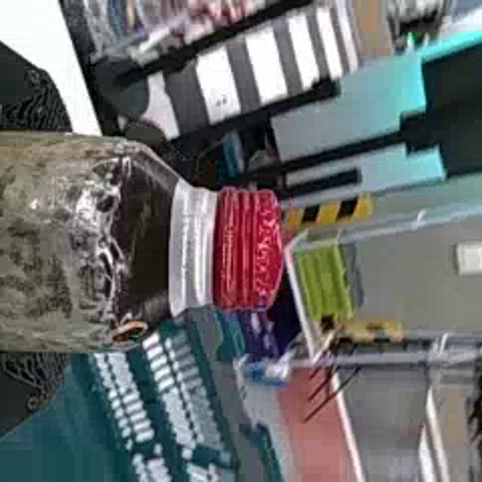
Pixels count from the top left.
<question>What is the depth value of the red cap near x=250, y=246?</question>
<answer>Maybe 14.1 cm.</answer>
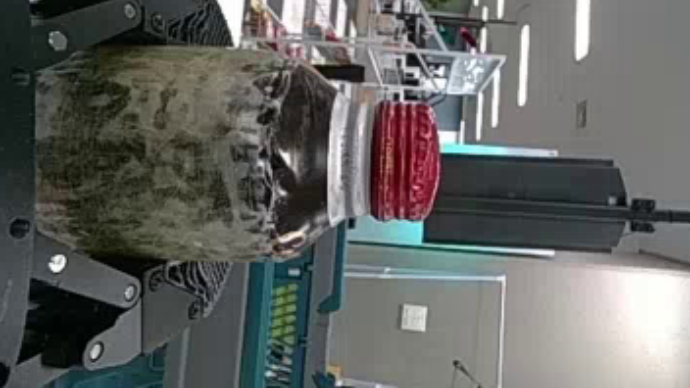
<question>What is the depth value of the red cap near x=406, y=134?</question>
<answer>Maybe 13.9 cm.</answer>
